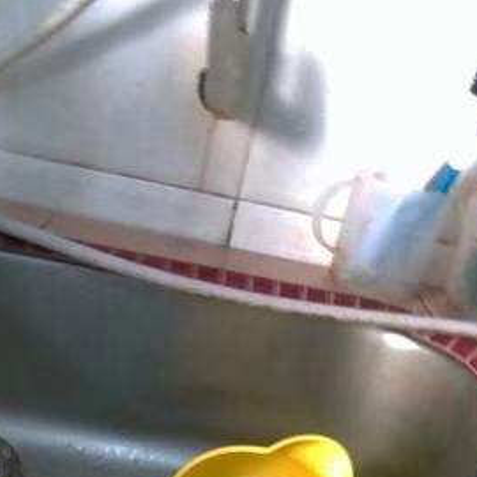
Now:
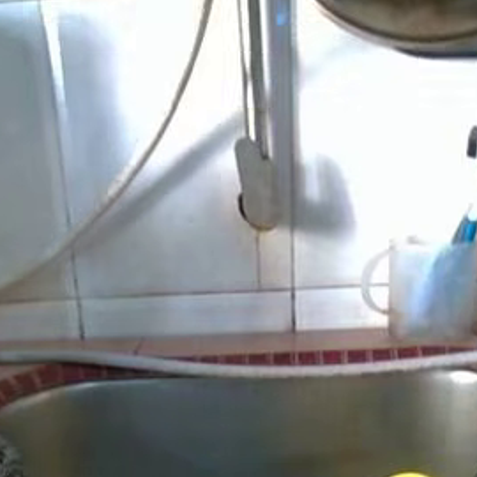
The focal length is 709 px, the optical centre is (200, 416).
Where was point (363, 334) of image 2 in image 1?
[300, 268]
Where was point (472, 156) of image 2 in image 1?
[475, 92]
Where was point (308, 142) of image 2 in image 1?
[296, 27]
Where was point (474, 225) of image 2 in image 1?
[453, 174]
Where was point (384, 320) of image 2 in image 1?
[327, 258]
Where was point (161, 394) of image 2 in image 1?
[61, 282]
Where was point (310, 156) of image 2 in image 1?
[293, 46]
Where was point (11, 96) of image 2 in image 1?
out of view
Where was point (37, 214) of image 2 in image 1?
out of view
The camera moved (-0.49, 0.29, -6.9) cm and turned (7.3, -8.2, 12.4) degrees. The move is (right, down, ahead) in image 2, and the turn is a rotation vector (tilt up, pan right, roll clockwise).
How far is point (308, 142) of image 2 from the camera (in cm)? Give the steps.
Match in image 1: (296, 27)
Lens distortion: small
Without the rotation = (296, 27) rotated by (-7.3, 8.2, -12.4) degrees = (318, 109)
Parallax in y = 109 - 142 = -33 px
Pixels from centre = 109 - 416 = -307 px
Depth = (focal length * move down - pixels from centre * move ahead) / parallax = (709 * 0.29 - (-307) * (-6.9)) / (-33) = (205.61 - 2118.3) / (-33) = -1912.69 / (-33) = 58.0 cm
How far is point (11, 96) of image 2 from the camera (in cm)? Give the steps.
Match in image 1: out of view, so can't triangulate
Depth by eye: about 57.5 cm
